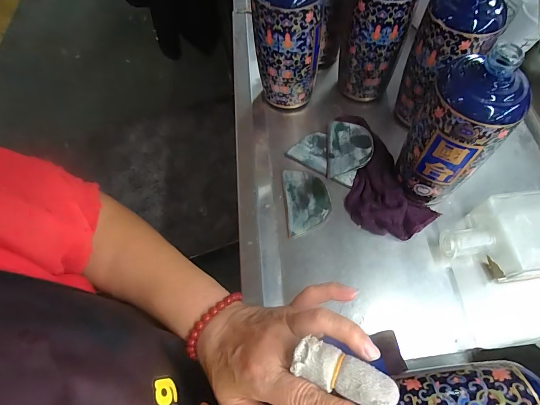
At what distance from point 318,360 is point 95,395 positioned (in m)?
0.131

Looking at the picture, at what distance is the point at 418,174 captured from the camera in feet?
1.136

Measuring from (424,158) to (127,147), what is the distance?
1.123 metres

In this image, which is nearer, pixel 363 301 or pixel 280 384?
pixel 280 384

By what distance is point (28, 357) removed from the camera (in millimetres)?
180

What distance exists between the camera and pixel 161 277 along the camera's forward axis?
0.301m

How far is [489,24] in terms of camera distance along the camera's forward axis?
0.317 m

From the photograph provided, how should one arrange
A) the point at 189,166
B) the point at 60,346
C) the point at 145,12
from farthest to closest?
the point at 145,12 > the point at 189,166 > the point at 60,346

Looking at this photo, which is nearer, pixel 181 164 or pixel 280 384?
pixel 280 384

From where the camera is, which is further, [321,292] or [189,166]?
[189,166]

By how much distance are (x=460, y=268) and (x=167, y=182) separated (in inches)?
39.14

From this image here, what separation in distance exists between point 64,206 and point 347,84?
1.229 feet

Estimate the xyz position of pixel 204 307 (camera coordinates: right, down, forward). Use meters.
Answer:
(-0.056, 0.092, 0.292)

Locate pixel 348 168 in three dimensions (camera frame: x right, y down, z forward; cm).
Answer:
(10.2, -4.4, 40.9)

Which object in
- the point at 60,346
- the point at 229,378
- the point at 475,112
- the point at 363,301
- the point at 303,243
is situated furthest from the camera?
the point at 303,243

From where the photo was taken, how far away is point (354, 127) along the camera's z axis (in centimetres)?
42.3

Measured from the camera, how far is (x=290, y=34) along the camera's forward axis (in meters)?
0.365

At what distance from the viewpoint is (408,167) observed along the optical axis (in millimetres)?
353

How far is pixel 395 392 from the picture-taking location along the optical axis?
197mm

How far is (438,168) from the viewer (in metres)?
0.319

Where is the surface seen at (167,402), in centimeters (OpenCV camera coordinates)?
(-6.9, 13.7, 23.0)

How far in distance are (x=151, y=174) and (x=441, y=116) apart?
1.049m

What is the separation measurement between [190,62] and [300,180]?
1.284m
